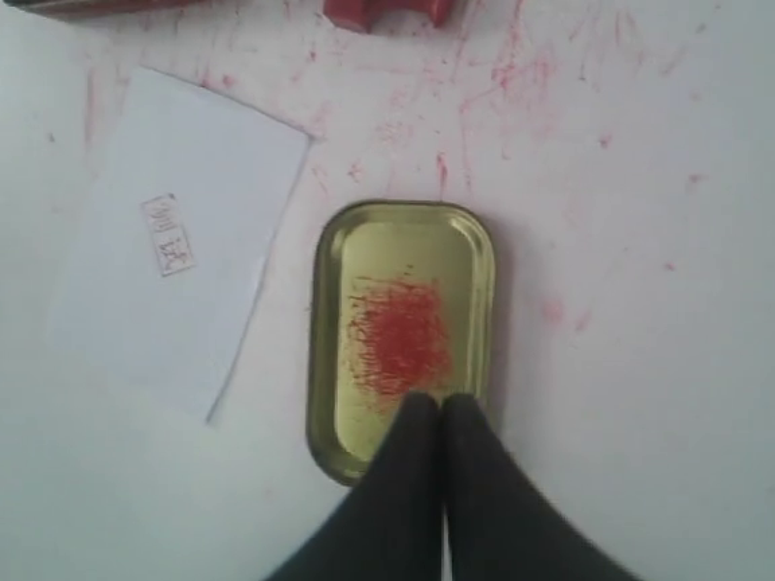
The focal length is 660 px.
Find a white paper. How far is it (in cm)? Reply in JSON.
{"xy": [156, 295], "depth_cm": 33.6}
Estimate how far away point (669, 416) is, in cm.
27.9
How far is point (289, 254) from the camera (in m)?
0.318
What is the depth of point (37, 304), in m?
0.355
